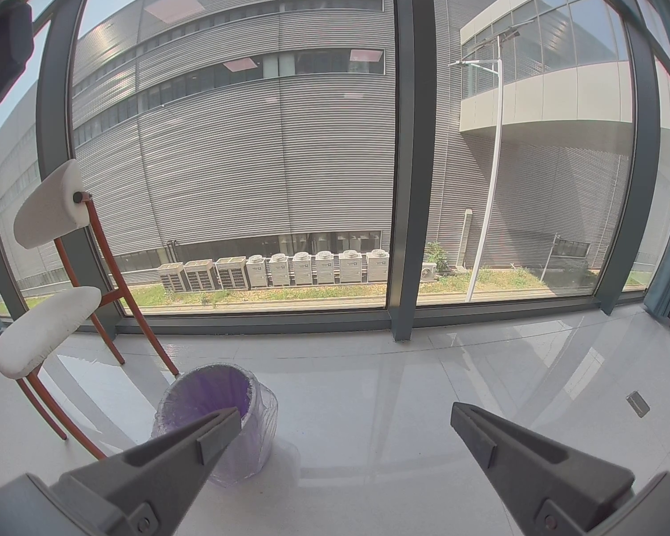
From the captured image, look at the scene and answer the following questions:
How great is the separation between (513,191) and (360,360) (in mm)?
905

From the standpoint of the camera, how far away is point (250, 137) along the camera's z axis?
71.5 cm

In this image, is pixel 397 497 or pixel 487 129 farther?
pixel 487 129

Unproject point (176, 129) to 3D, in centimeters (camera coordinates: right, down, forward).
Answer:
(-56.8, -51.2, 68.3)

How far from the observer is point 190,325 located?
92.1cm

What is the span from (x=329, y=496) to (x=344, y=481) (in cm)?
5.1

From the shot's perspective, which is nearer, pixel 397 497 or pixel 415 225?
pixel 397 497

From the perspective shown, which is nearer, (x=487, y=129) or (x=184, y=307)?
(x=487, y=129)

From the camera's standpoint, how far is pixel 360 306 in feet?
3.209

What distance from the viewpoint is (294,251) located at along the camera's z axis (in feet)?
2.910

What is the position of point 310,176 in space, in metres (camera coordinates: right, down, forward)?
(-0.085, -0.314, 0.776)

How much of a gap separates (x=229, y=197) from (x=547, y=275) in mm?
1486

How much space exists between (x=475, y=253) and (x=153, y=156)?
4.387ft

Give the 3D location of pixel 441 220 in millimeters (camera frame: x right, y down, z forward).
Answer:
(404, -189, 829)

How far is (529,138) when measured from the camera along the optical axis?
660 mm

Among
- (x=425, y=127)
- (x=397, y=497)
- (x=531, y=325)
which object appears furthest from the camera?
(x=531, y=325)

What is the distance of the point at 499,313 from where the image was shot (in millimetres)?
899

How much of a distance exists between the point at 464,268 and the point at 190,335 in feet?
4.084

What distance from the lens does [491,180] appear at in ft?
2.492

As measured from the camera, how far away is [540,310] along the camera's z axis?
898mm

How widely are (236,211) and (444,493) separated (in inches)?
41.98

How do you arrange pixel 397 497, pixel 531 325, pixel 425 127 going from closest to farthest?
pixel 397 497
pixel 425 127
pixel 531 325

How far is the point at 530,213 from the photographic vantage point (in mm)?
798
